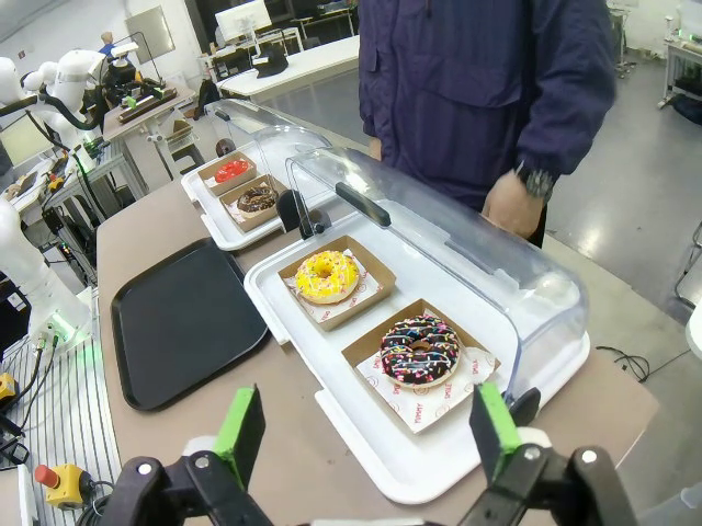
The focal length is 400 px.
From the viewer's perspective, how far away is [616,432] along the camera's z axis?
0.318 metres

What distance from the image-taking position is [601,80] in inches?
14.77

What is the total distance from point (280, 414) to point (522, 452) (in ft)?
1.412

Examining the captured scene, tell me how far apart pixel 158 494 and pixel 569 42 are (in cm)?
54.7

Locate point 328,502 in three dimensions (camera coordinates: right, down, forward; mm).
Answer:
(-18, 242, 380)

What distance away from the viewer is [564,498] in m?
0.081

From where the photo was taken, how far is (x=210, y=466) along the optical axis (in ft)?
0.297

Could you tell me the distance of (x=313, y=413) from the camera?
0.469 m

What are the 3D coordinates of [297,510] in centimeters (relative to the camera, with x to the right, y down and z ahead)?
(-5.1, 25.5, 38.2)

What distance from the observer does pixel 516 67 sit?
17.94 inches

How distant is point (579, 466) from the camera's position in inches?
3.14

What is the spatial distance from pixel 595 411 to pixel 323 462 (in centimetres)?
30.3

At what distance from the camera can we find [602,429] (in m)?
0.327

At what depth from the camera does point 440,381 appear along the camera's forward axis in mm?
409

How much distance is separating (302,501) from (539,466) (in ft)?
1.234

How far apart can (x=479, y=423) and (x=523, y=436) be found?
0.022 meters

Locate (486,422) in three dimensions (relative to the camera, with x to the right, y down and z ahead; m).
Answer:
(0.045, 0.047, 0.116)
